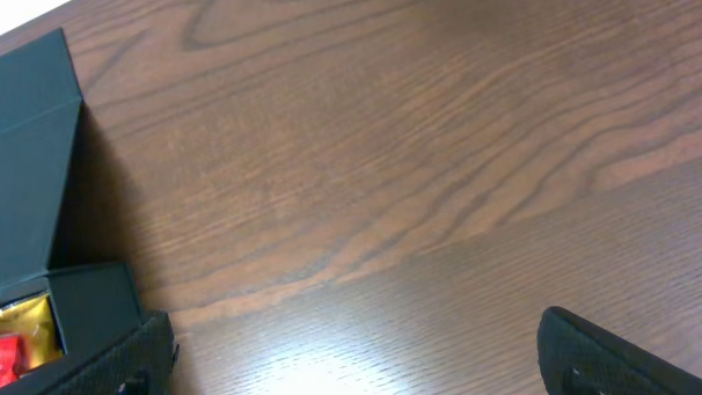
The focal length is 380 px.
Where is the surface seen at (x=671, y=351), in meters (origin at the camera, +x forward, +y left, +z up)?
(0.284, -0.244, -0.117)

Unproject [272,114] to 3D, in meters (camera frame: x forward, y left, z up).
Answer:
(0.338, 0.070, 0.075)

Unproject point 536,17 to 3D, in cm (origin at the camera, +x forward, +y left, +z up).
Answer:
(30.8, -15.3, 14.8)

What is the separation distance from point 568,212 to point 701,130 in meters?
0.115

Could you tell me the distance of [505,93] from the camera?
1.015 feet

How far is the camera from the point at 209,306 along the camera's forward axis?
1.115ft

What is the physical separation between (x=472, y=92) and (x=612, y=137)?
11.5cm

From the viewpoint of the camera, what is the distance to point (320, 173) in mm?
330

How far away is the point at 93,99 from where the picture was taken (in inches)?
14.42

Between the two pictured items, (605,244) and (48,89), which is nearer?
(605,244)

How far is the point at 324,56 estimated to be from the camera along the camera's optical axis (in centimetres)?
33.3

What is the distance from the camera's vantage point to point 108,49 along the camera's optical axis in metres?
0.366

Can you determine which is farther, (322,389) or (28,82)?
(28,82)

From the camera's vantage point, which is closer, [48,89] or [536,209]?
[536,209]

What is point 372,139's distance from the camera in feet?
1.064

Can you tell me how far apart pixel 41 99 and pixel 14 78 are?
1.55 inches

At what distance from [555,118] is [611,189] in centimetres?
7.0

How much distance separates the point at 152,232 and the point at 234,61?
0.177 meters

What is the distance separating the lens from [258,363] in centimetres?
33.1

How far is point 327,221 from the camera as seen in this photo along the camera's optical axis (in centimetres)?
32.7

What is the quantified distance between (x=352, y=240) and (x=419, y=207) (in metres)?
0.063
